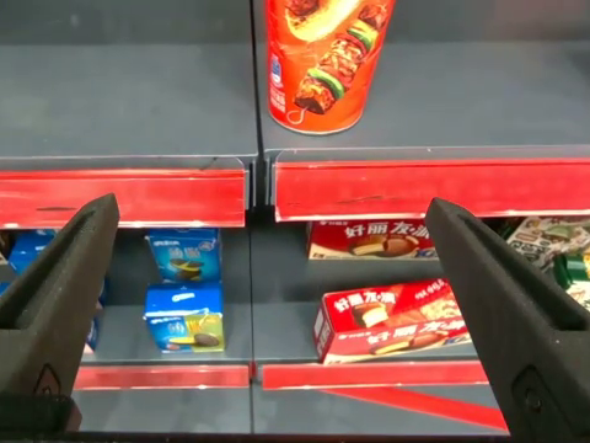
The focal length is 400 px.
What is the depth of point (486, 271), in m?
0.096
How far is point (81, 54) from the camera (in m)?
0.340
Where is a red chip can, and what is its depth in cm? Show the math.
Pixel: (326, 32)
Edges: (268, 67), (374, 67)
Size in the image = 374 - 268 = 106 px
Actual size ≈ 6.5 cm
Distance from the camera = focal length * actual size / size in the image = 400 * 6.5 / 106 = 24.5 cm
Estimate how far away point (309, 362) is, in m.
0.596
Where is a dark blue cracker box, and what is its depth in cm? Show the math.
Pixel: (187, 252)
Edges: (154, 256), (219, 254)
Size in the image = sqrt((219 - 154)^2 + (256 - 254)^2) = 65 px
Actual size ≈ 9.6 cm
Distance from the camera = focal length * actual size / size in the image = 400 * 9.6 / 65 = 59.1 cm
